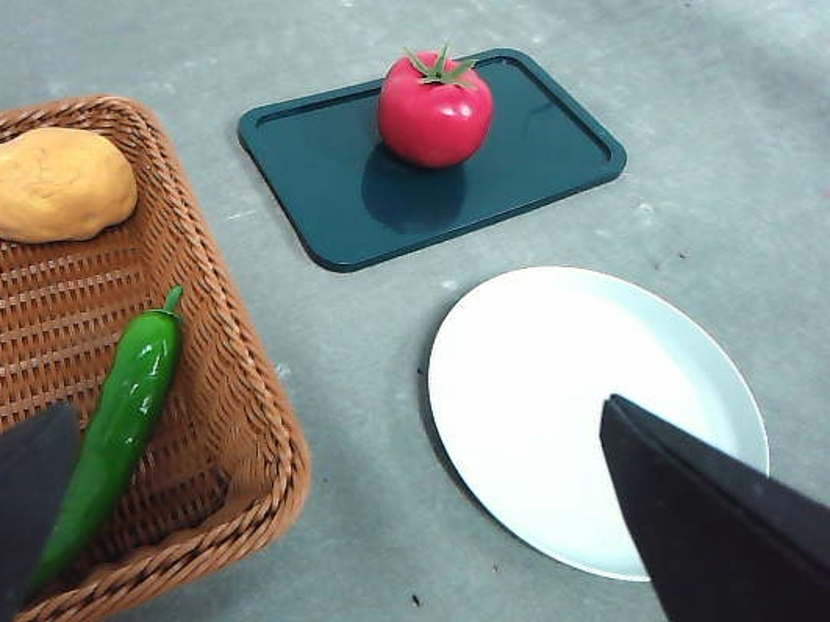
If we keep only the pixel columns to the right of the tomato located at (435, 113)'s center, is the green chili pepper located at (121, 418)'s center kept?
No.

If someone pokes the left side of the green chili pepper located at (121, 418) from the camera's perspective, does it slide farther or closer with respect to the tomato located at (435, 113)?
Closer.

